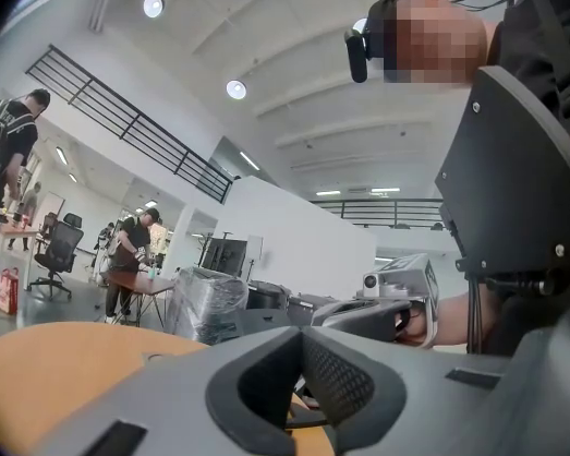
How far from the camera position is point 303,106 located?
5877 mm

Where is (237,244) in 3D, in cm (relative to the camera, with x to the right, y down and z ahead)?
(-127.1, 43.7, 426.3)

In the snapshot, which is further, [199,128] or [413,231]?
[199,128]

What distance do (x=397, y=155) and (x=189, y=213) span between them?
29.099 feet

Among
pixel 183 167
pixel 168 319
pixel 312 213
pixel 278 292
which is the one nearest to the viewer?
pixel 168 319

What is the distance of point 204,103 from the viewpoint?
17.545 feet

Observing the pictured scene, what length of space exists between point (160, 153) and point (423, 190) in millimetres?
11823

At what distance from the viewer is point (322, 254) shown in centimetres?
345.4

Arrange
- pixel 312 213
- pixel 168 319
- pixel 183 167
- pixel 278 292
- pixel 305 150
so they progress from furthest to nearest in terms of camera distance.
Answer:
pixel 305 150 > pixel 183 167 > pixel 312 213 > pixel 278 292 > pixel 168 319

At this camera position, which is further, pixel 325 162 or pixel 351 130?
pixel 325 162

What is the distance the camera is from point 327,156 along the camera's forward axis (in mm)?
7975

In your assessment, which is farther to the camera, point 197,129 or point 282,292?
point 197,129

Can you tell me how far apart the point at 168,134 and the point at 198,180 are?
188.2 centimetres

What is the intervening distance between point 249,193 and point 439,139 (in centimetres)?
774.2

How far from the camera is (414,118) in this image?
14.257 feet

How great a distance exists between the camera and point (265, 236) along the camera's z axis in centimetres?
450.1

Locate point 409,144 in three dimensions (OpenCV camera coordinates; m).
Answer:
(5.167, -3.686, 5.465)

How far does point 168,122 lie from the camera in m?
4.518

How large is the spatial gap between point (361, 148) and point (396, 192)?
11.503 ft

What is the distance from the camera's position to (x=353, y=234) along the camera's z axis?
10.765ft

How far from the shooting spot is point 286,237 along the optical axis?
412.3 centimetres

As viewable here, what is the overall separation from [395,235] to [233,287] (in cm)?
490.5

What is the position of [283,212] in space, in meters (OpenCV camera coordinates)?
(-0.033, -0.436, 4.483)
